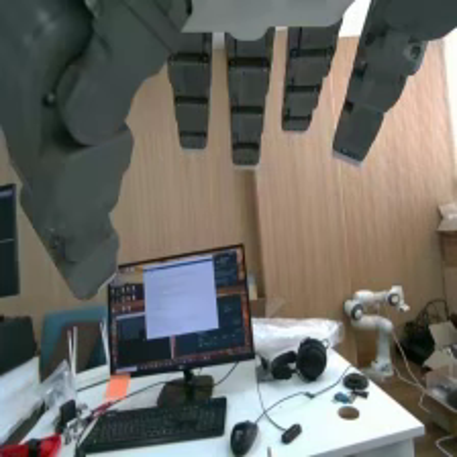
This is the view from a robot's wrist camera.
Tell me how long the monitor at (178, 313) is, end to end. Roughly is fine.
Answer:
~531 mm
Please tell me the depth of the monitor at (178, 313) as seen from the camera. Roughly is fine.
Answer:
~1044 mm
